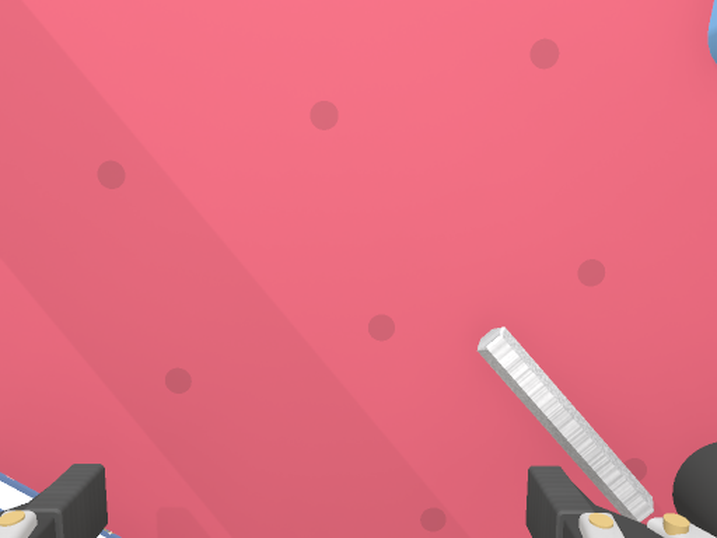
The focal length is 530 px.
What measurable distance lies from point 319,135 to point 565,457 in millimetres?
109

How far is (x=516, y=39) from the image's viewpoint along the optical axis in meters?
0.130

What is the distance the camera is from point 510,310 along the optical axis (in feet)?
0.457

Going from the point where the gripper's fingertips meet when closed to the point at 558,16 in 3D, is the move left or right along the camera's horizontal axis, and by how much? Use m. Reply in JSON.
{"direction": "right", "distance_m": 0.060}

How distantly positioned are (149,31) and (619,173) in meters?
0.124

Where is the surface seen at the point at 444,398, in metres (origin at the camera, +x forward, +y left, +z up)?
(0.143, -0.023, -0.035)

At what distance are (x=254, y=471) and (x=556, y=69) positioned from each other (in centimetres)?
13.2

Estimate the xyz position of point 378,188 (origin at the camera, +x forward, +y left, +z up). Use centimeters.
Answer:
(13.5, -0.5, 2.1)

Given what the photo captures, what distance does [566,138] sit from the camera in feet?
0.438

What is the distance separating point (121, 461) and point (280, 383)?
1.97 inches

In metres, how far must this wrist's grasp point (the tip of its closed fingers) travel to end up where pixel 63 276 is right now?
0.087

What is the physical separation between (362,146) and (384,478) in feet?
0.296

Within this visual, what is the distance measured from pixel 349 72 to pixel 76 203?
0.256 ft

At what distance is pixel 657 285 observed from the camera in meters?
0.138

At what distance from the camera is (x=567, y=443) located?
0.136 m

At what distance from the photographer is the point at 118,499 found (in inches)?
5.79

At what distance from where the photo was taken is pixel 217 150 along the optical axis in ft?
0.441

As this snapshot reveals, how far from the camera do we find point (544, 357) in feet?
0.463

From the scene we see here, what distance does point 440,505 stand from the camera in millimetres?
147

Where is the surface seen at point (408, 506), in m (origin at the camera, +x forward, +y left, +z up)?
(0.147, -0.014, -0.066)

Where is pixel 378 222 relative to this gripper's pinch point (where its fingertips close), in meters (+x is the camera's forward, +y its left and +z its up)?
(0.005, -0.016, 0.069)
